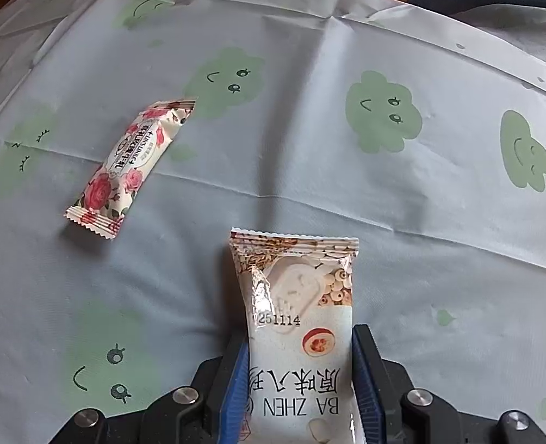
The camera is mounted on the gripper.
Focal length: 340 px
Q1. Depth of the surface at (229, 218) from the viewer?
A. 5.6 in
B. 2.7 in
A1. A.

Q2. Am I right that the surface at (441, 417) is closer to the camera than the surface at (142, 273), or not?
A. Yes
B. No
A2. A.

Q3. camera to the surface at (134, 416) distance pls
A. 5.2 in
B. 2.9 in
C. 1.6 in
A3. B.

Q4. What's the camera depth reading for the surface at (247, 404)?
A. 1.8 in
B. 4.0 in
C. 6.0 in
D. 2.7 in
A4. B.

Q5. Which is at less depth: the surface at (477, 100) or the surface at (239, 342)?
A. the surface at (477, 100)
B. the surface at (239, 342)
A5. B.

